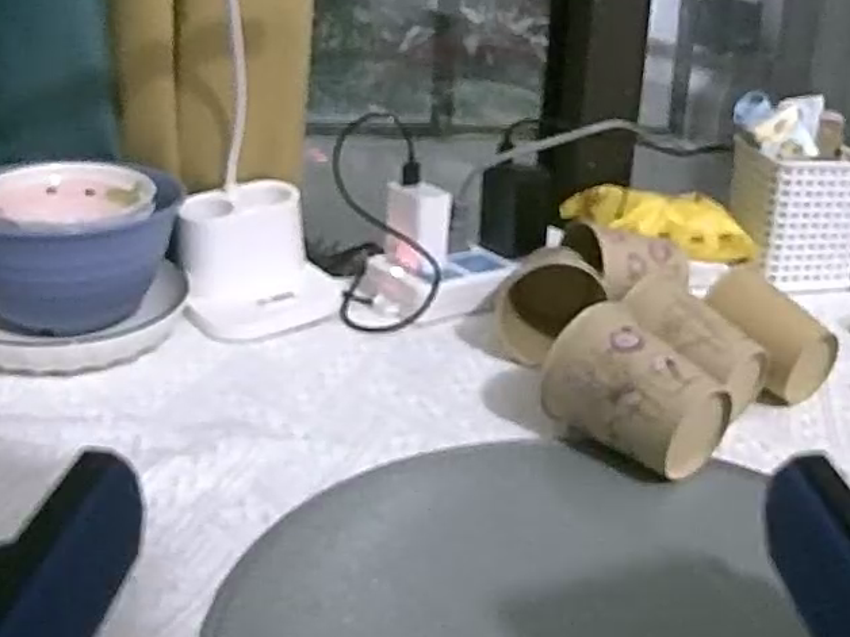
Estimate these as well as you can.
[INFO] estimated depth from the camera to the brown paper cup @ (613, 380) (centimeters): 40.4
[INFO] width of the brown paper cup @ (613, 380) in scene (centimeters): 5.8
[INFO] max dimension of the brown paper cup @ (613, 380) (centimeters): 9.9
